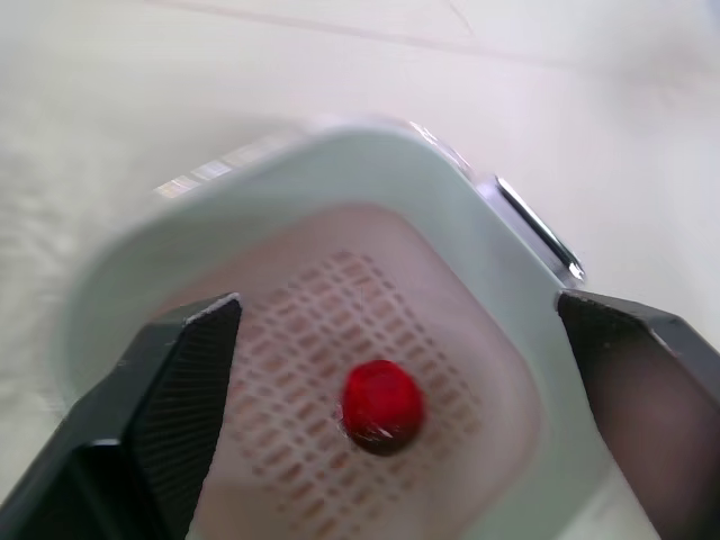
By my estimate, the surface at x=440, y=430 is 0.176 metres from the camera.
The estimated depth of the surface at x=176, y=368 from the camera is 0.065 metres.
Comparing how far the surface at x=344, y=432 and the surface at x=140, y=170 are from the camera, the nearer is the surface at x=344, y=432.
